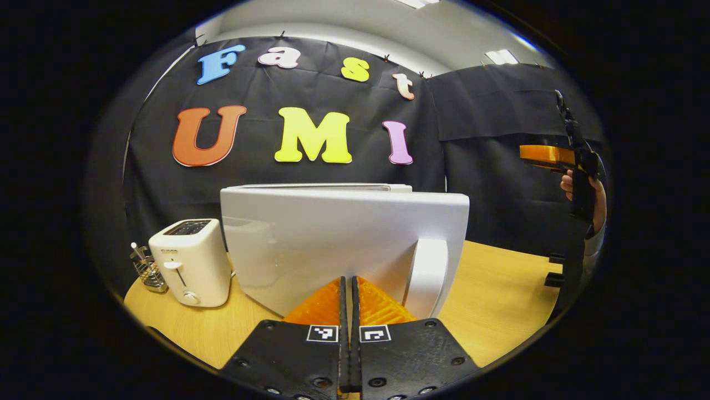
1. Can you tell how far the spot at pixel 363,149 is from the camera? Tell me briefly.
Depth: 0.805 m.
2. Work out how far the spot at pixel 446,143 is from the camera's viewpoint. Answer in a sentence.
It's about 1.017 m away.
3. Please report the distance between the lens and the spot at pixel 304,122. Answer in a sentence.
The depth is 0.675 m.
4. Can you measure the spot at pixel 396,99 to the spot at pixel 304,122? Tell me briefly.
Roughly 0.625 m.
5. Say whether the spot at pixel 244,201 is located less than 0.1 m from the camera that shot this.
No
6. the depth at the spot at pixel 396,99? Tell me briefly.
Close to 0.899 m.
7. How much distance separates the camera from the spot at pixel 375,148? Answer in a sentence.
It's 0.830 m away.
